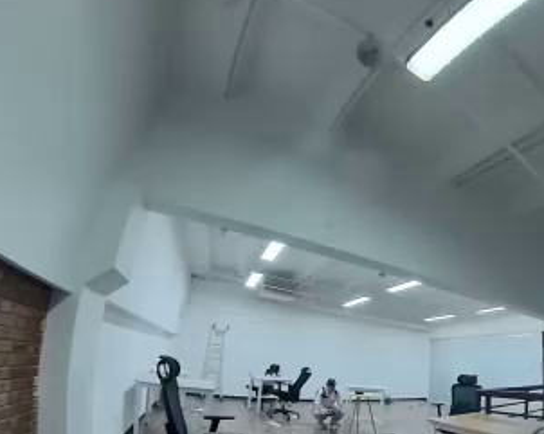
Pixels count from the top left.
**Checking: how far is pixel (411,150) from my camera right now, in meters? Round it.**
From where the picture was taken, pixel (411,150) is about 2.83 meters away.

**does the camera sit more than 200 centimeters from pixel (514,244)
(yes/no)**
Yes

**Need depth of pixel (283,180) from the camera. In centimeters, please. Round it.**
The depth of pixel (283,180) is 245 centimeters.

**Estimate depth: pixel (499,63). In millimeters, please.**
The z-distance from the camera to pixel (499,63) is 1673 millimeters.

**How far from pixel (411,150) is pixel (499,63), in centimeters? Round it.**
Straight-line distance, pixel (499,63) to pixel (411,150): 131 centimeters.

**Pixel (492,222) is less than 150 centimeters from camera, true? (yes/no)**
No

